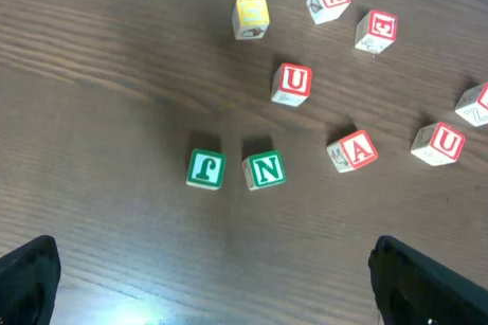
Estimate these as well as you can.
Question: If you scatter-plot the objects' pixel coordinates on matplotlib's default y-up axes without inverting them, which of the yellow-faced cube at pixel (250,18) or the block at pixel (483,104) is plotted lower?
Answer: The yellow-faced cube

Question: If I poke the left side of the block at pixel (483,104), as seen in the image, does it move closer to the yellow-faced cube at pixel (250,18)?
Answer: No

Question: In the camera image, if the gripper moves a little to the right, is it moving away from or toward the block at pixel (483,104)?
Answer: Toward

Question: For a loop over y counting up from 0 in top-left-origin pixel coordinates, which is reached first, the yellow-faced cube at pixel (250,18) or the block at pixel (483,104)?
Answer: The yellow-faced cube

